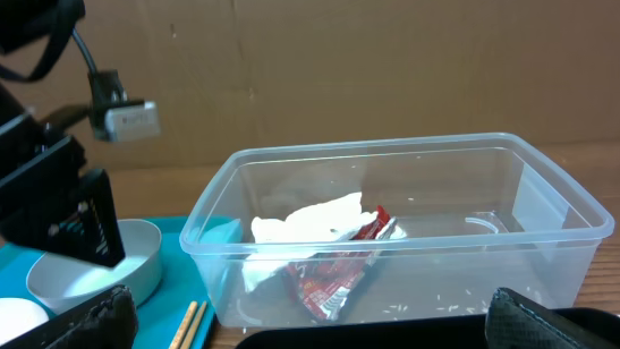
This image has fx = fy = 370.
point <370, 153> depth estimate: 41.2 centimeters
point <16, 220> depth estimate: 21.7 centimeters
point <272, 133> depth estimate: 62.7 centimeters
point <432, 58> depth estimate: 54.5 centimeters
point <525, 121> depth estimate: 57.8 centimeters
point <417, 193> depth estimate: 43.2 centimeters
